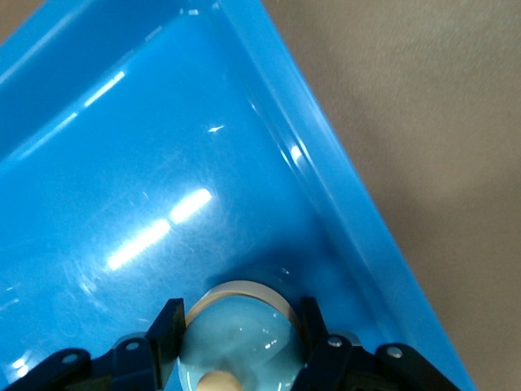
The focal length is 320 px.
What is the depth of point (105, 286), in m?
0.182
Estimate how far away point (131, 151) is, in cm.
16.6
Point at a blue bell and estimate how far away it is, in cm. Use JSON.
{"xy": [236, 351], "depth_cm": 11.7}
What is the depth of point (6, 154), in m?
0.183
